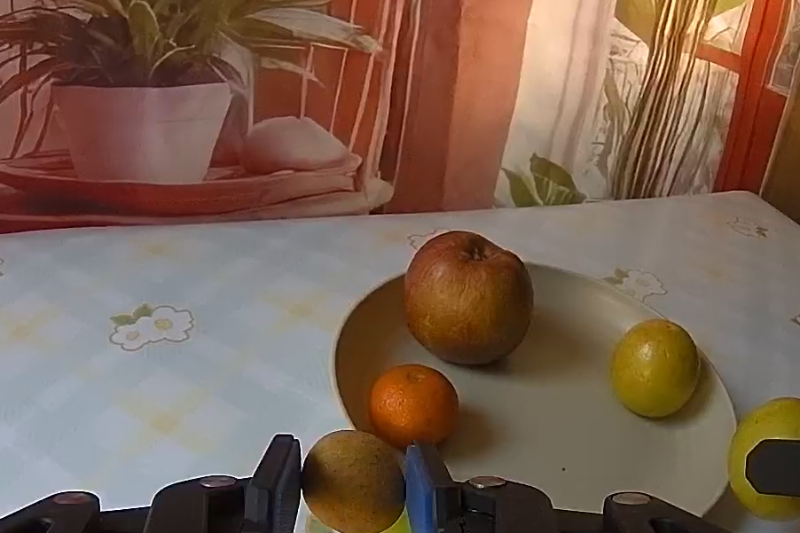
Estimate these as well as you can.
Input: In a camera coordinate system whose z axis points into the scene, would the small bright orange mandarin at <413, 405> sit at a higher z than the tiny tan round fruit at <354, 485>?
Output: yes
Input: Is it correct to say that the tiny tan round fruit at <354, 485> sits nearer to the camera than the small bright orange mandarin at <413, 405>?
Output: yes
